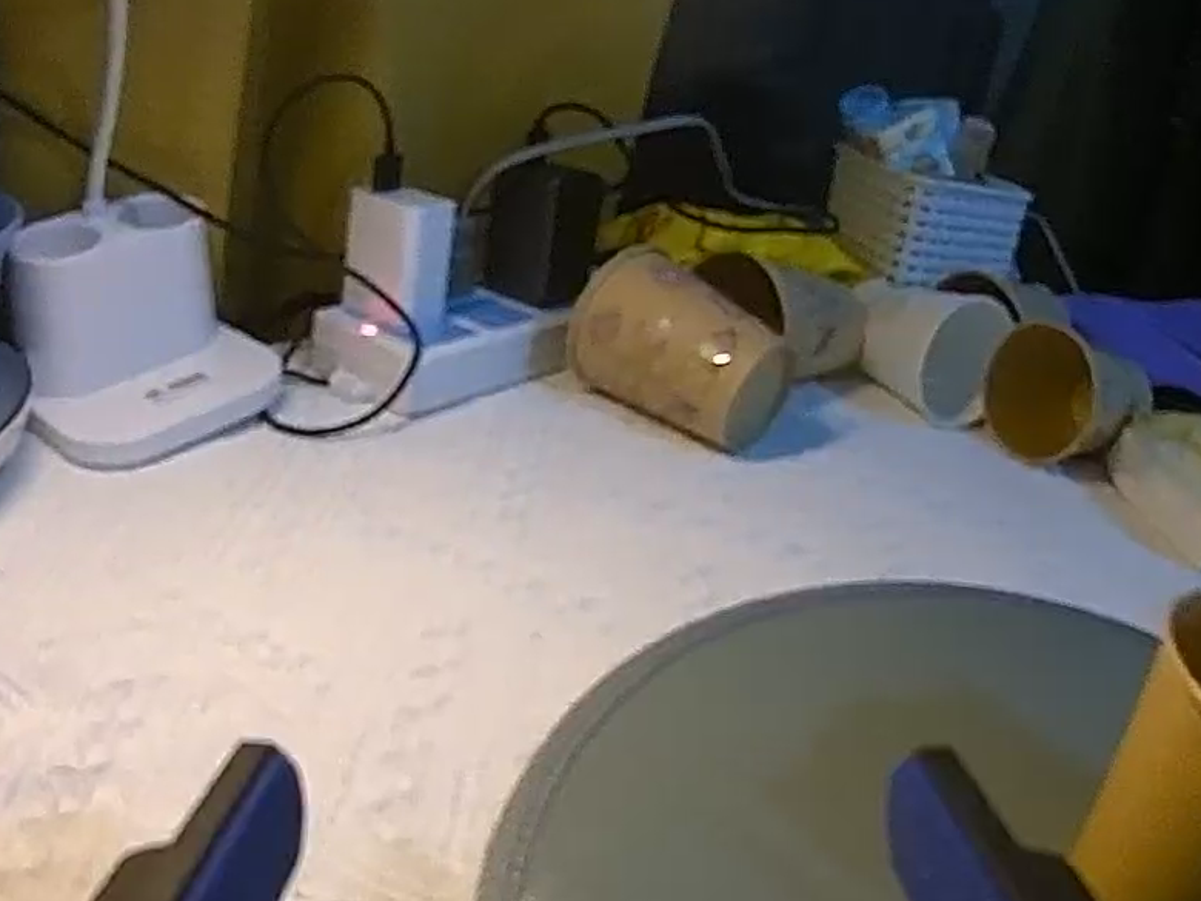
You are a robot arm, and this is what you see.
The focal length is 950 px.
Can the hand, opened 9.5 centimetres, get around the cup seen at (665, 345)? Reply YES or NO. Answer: YES
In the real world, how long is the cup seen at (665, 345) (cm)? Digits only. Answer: 10
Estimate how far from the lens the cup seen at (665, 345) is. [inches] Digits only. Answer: 16
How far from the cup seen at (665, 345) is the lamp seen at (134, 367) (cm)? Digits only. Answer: 22
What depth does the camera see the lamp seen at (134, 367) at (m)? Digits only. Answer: 0.35
